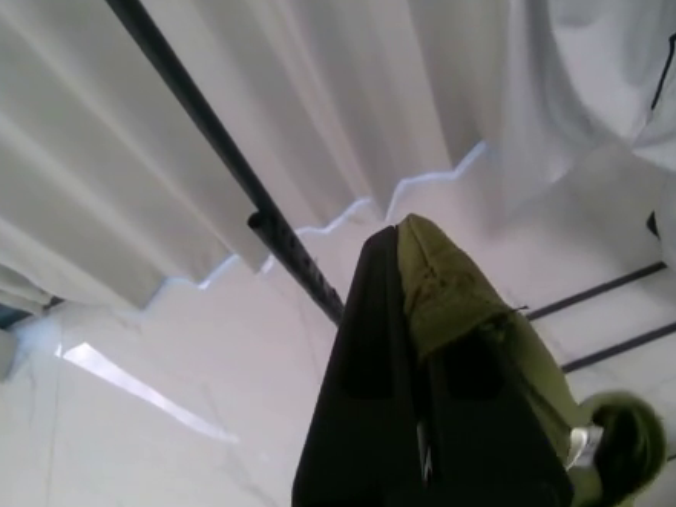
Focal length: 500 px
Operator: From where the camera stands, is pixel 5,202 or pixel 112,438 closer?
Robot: It's pixel 5,202.
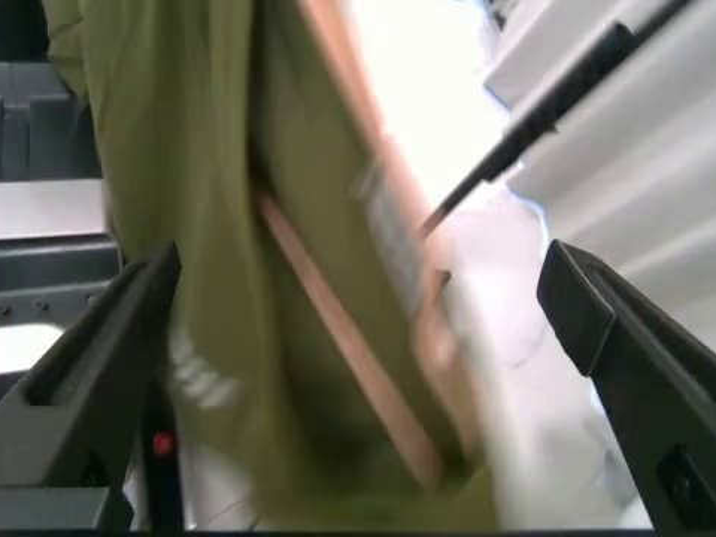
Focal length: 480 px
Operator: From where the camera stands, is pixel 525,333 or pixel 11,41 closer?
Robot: It's pixel 11,41.
